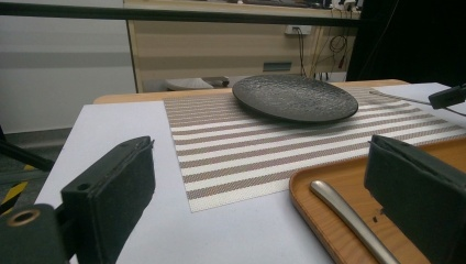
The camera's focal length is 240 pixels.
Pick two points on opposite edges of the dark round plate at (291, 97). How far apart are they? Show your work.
Physical size ≈ 20.1 cm
Edge pixels: (233, 85), (357, 110)
Size in the image = √((357 - 233)² + (110 - 85)²) = 126 px
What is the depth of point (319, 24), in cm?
120.6
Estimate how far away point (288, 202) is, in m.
0.22
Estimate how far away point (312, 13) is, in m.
1.47
